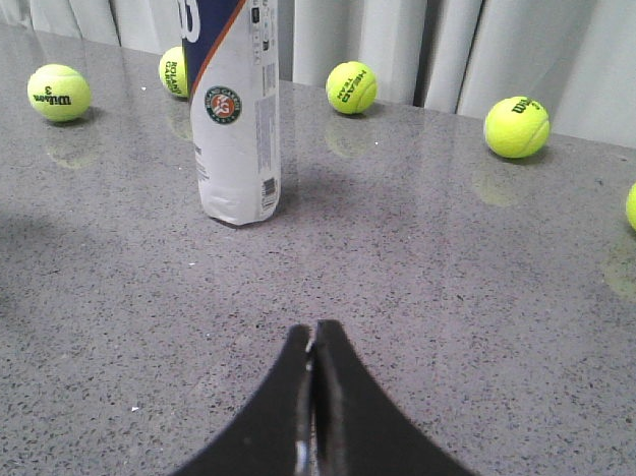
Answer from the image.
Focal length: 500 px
Along the camera's viewing axis, the spot at [186, 354] is 330 mm out.
Looking through the camera, the spot at [299, 356] is about 96 mm away.
Depth-wise, of the spot at [406, 335] and the spot at [124, 425], the nearer is the spot at [124, 425].
In the comparison between the spot at [107, 255] and the spot at [628, 166], the closer to the camera is the spot at [107, 255].
The spot at [429, 18] has a depth from the camera of 654 mm.
